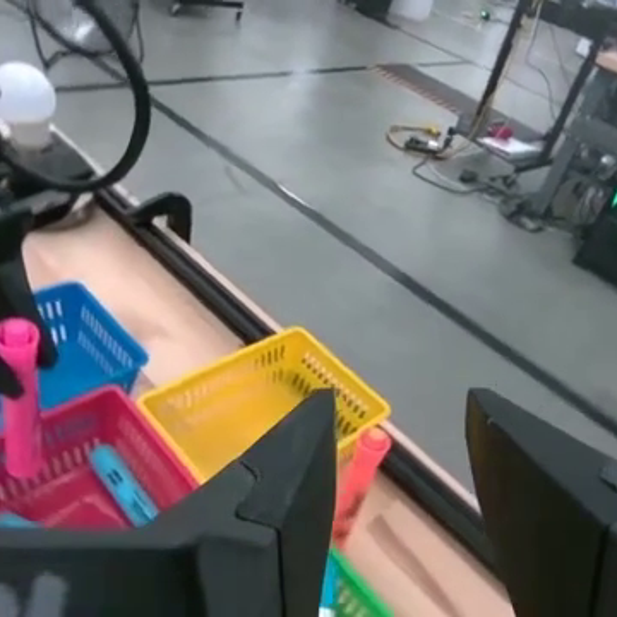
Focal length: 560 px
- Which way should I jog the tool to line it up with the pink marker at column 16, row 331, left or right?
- Left.
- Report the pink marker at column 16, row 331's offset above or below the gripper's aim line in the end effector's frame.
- Down by 4.1 centimeters.
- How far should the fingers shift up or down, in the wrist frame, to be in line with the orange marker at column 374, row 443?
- Down by 12.6 centimeters.
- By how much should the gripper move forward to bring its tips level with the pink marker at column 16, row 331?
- 13.4 centimeters.
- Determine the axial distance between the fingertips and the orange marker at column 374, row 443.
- 17.5 centimeters.
